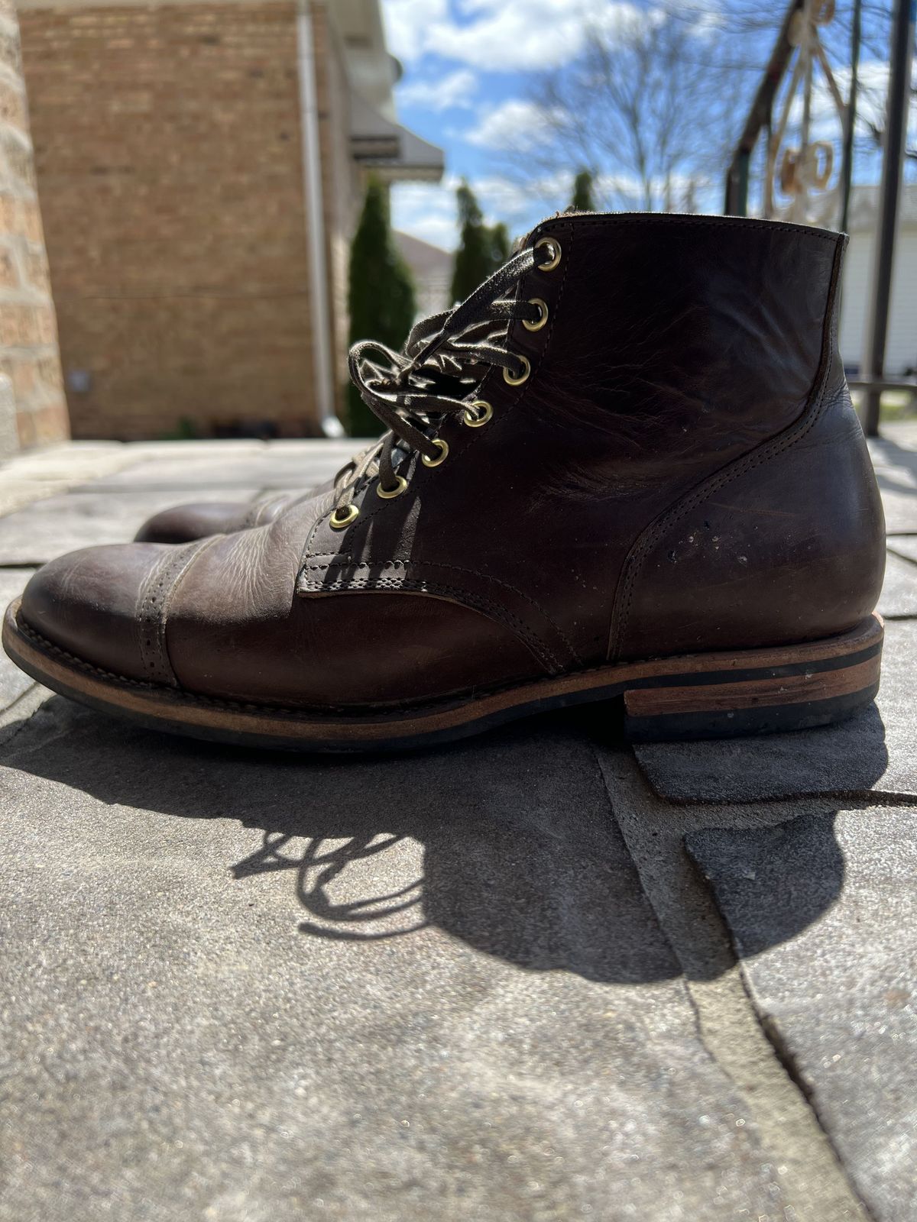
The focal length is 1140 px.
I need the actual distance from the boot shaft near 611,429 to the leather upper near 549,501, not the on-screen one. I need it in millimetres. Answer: 31 mm
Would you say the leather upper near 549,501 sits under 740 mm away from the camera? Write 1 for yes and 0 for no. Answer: 1
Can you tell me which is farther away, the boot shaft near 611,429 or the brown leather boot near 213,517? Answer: The brown leather boot
